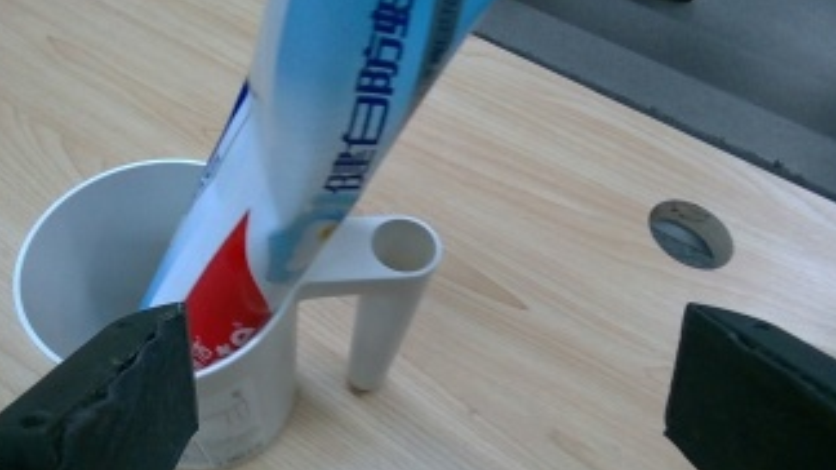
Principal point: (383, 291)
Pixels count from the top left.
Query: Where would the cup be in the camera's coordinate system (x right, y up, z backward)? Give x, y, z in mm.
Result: (-42, -35, -171)
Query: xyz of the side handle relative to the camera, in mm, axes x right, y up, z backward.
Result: (2, 10, -173)
